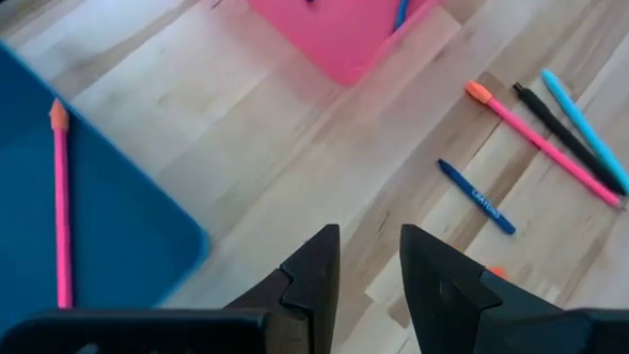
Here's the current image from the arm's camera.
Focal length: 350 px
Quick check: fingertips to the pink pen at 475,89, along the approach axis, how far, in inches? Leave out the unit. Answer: 9.0
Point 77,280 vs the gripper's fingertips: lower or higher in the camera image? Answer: lower
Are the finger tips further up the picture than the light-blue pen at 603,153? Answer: no
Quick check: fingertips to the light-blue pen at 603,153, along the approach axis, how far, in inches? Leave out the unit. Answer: 8.7
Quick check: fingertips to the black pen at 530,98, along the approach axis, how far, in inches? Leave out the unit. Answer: 9.3
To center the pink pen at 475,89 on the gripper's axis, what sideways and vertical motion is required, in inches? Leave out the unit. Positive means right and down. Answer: 4.3, -1.1
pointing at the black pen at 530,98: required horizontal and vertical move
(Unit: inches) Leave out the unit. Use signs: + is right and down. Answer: 6.5, -0.7
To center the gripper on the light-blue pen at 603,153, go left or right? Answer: right
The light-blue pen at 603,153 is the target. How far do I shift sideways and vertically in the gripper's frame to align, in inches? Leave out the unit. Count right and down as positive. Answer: 9.3, 1.2
